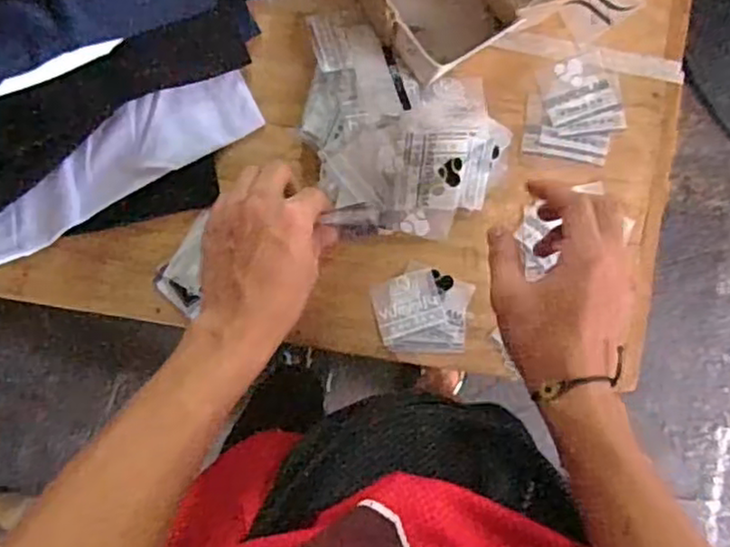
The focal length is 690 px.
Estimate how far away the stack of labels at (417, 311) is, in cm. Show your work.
Edge pixels: (371, 295), (473, 295)
Actual span ≈ 8.2 cm
Apparent span = 473 - 371 = 102 px
Distance from the camera = focal length * actual span / apparent span = 690 * 8.2 / 102 = 55.5 cm
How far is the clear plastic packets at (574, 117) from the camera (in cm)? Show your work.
Edge pixels: (581, 54), (581, 163)
Actual span ≈ 9.0 cm
Apparent span = 163 - 54 = 109 px
Distance from the camera = focal length * actual span / apparent span = 690 * 9.0 / 109 = 57.0 cm
